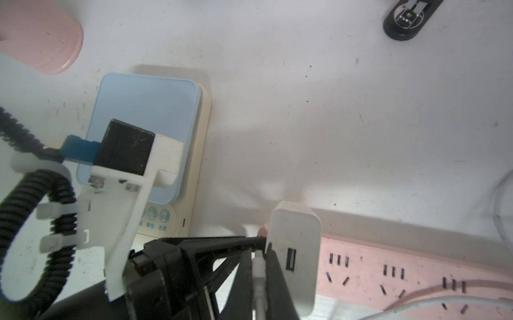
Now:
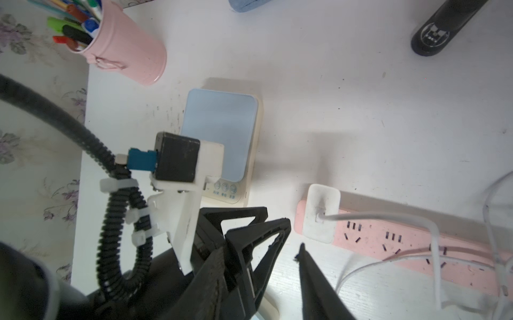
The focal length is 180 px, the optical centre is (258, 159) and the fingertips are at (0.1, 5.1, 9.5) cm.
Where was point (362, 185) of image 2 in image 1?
[343, 199]
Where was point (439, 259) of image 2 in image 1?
[457, 301]
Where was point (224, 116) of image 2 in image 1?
[152, 109]
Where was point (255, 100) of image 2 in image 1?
[197, 87]
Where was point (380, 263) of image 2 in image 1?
[380, 315]
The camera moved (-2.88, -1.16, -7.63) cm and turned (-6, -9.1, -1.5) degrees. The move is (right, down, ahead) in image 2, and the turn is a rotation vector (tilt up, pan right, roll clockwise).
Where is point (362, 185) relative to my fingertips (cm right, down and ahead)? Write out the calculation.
Same point in image 1: (343, 199)
Lens distortion: small
Without the rotation = (343, 199) rotated by (6, 9.1, 1.5) degrees = (378, 185)
Shift in x = 378 - 362 = 16 px
Pixels from centre = 378 - 258 = 120 px
Depth = (focal length * move right - pixels from centre * move ahead) / shift = (180 * (-2.88) - 120 * (-7.63)) / 16 = (-518.4 - (-915.6)) / 16 = 397.2 / 16 = 24.8 cm
Right of the camera ≈ 14.3 cm
Down from the camera ≈ 3.4 cm
From the fingertips = (right, down, depth) - fingertips = (14.3, 3.4, 24.8) - (0.1, 5.1, 9.5) = (14.2, -1.7, 15.3) cm
Between the fingers? no
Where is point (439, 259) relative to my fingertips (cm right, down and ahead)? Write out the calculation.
Same point in image 1: (457, 301)
Lens distortion: small
Without the rotation = (457, 301) rotated by (6, 9.1, 1.5) degrees = (507, 304)
Shift in x = 507 - 439 = 68 px
Pixels from centre = 507 - 258 = 249 px
Depth = (focal length * move right - pixels from centre * move ahead) / shift = (180 * (-2.88) - 249 * (-7.63)) / 68 = (-518.4 - (-1899.87)) / 68 = 1381.47 / 68 = 20.3 cm
Right of the camera ≈ 20.6 cm
Down from the camera ≈ 10.6 cm
From the fingertips = (right, down, depth) - fingertips = (20.6, 10.6, 20.3) - (0.1, 5.1, 9.5) = (20.5, 5.5, 10.8) cm
Between the fingers? no
